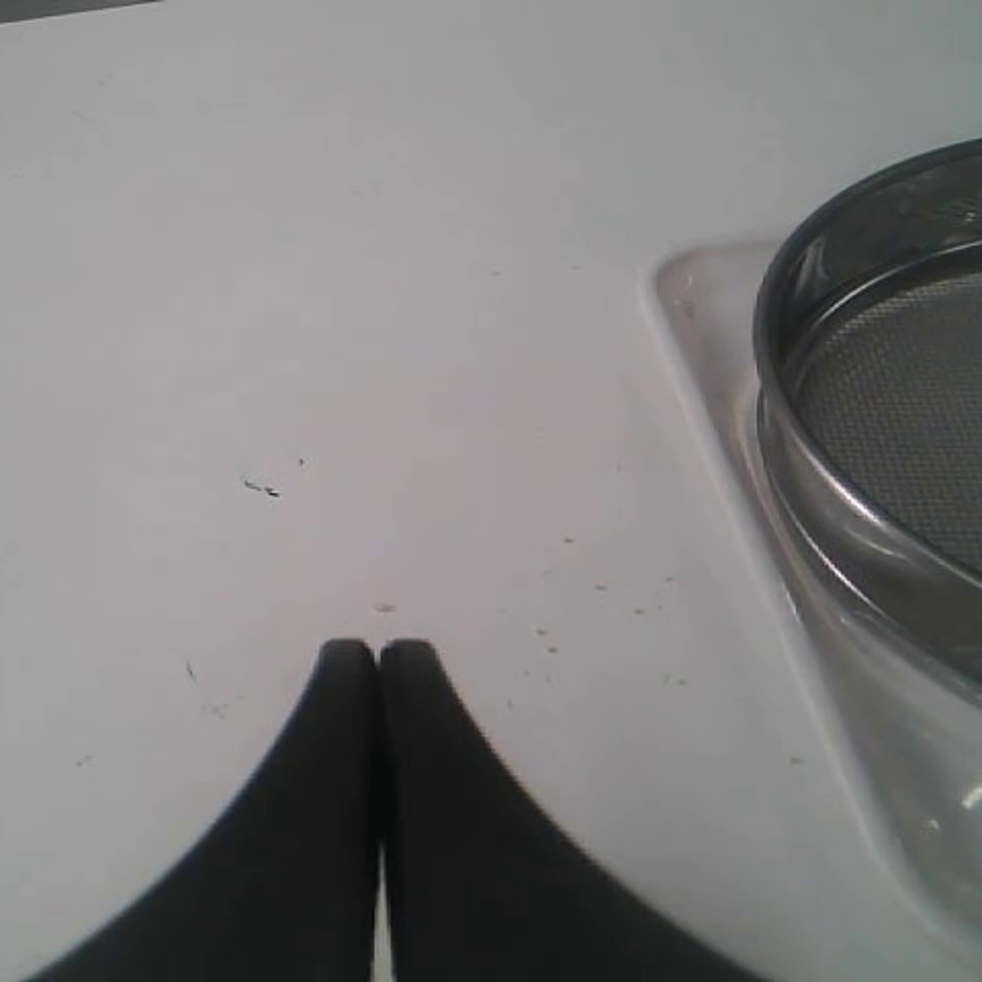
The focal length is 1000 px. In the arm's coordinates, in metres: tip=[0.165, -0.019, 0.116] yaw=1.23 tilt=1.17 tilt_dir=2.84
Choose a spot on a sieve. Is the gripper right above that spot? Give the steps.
Sieve: pixel (856, 514)
Where the gripper would land: below the image
Error right in the image: about 0.107 m
Error up in the image: about 0.095 m
Image right, in the arm's axes = (cos(yaw), sin(yaw)) = (cos(1.23), sin(1.23)) = (0.334, 0.942)
Image up, in the arm's axes = (-sin(yaw), cos(yaw)) = (-0.942, 0.334)
Move = error right * image right + error up * image up = 0.107 * (0.334, 0.942) + 0.095 * (-0.942, 0.334) = (-0.054, 0.133) m
New position = tip + move = (0.165, -0.019) + (-0.054, 0.133) = (0.111, 0.114) m
Length of the move = sqrt((-0.054)^2 + 0.133^2) = 0.144 m
Lined up (within 0.02 m)? 0.144 >= 0.02, so no
